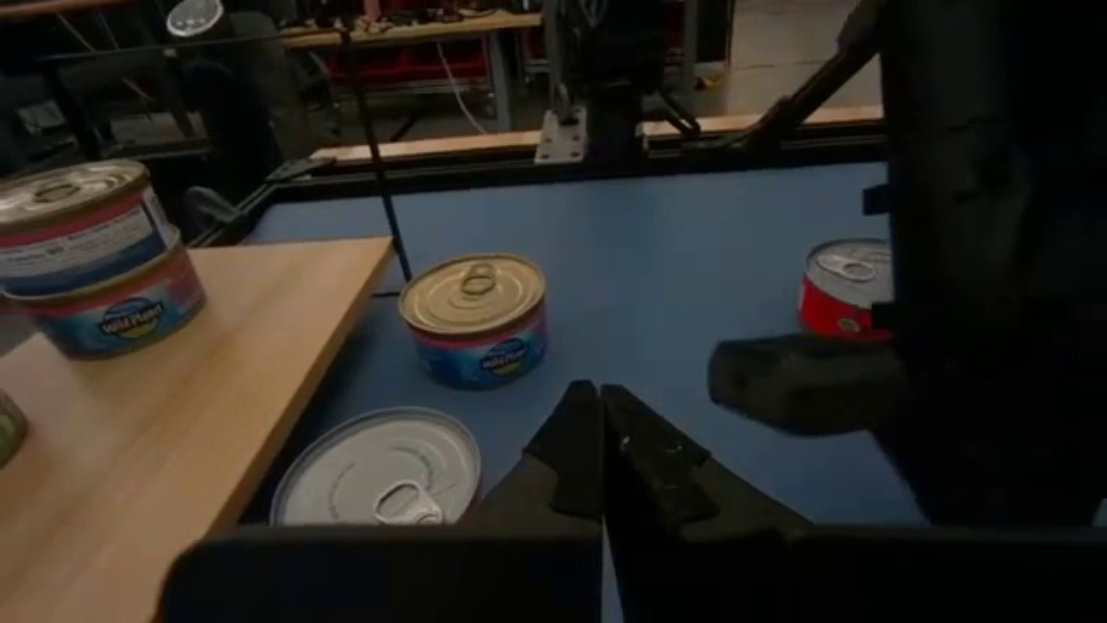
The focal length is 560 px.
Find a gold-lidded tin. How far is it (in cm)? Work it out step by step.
Pixel: (474, 301)
Endpoints: (405, 321), (543, 321)
Size in the image = 543 - 405 = 138 px
True size: about 7.7 cm
Distance from the camera = focal length * true size / size in the image = 560 * 7.7 / 138 = 31.2 cm
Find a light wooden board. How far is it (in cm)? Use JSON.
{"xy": [163, 421], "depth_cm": 25.8}
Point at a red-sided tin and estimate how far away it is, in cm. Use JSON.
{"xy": [848, 276], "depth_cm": 32.4}
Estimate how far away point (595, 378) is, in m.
0.318
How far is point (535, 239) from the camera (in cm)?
46.5
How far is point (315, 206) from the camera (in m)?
0.568
